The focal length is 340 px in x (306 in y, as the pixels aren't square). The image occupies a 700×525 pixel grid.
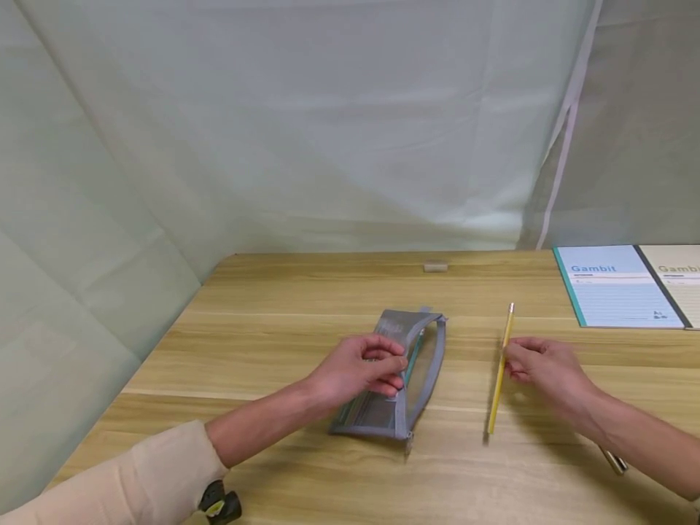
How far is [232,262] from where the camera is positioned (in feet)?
2.611

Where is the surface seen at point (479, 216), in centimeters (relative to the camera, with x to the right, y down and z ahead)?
(23.8, -9.4, 60.5)

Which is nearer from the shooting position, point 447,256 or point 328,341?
point 328,341

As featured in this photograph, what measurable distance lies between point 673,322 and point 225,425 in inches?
24.44

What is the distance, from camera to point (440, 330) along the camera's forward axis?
52.2cm

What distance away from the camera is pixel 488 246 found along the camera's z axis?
0.663m

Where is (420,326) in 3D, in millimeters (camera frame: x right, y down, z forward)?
(98, 99, 474)

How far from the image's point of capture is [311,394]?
0.354m

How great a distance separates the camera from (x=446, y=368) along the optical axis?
1.604 ft

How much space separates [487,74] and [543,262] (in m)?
0.386

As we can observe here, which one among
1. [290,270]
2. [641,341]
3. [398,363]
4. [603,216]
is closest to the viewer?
[398,363]

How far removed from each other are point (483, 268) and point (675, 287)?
0.316 meters

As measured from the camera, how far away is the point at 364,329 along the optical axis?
1.874 feet

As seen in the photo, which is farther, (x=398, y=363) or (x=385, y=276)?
(x=385, y=276)

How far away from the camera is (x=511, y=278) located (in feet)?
1.979

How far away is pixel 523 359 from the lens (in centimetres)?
36.8

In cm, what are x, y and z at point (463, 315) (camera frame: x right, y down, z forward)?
(18.9, 9.9, 55.3)

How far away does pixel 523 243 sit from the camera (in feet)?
2.095

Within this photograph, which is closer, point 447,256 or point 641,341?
point 641,341

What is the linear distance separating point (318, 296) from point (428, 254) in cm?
24.0

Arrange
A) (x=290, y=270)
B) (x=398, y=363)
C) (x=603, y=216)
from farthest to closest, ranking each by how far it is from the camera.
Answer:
(x=290, y=270) > (x=603, y=216) > (x=398, y=363)

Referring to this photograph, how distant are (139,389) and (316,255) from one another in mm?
382

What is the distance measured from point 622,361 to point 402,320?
0.325 meters
